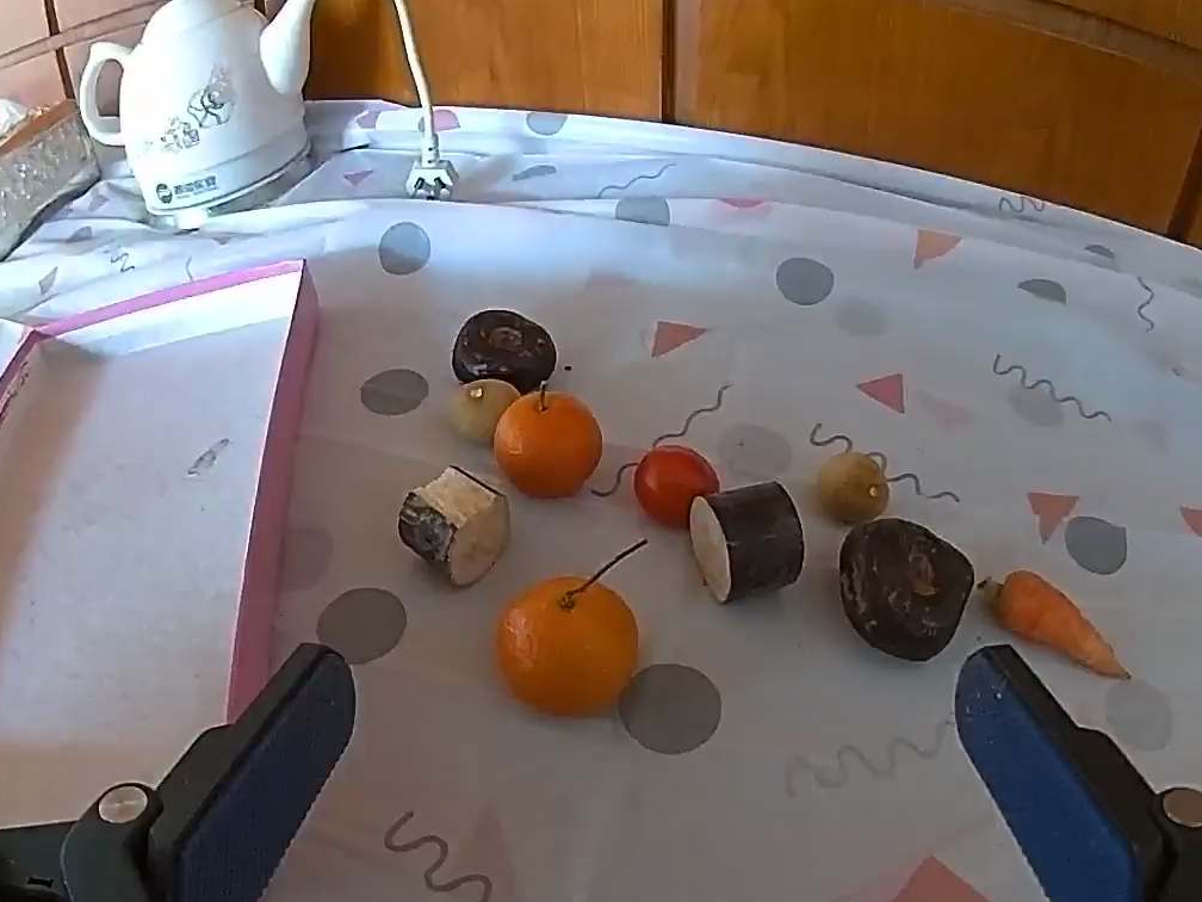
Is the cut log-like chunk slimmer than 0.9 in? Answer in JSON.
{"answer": false}
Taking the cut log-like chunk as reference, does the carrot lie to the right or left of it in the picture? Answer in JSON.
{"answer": "right"}
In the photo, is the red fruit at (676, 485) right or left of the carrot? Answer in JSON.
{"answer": "left"}
